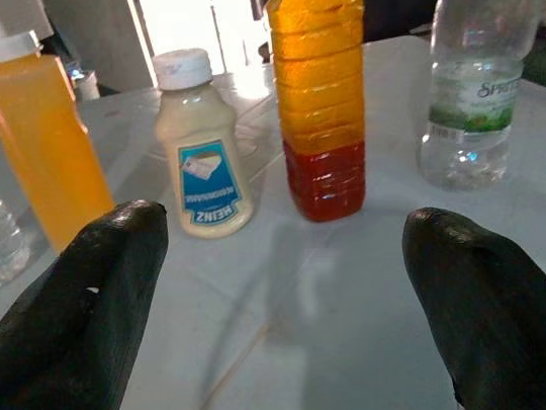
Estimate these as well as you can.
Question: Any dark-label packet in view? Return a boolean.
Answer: false

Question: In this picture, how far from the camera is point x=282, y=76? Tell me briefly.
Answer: 0.271 meters, roughly.

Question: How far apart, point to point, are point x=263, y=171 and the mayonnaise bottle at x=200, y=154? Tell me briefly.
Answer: Close to 0.128 meters.

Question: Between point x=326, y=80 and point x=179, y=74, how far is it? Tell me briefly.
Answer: Somewhere around 0.095 meters.

